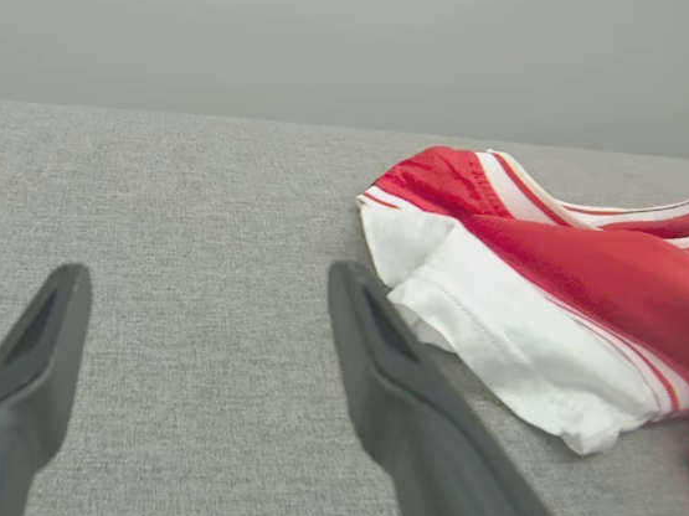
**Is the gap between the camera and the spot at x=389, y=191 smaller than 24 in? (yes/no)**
yes

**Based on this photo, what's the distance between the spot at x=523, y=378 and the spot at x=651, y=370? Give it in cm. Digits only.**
5.0

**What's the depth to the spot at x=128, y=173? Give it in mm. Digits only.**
308

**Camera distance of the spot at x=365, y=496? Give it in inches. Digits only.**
7.9

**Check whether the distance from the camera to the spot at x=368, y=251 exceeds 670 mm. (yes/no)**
no

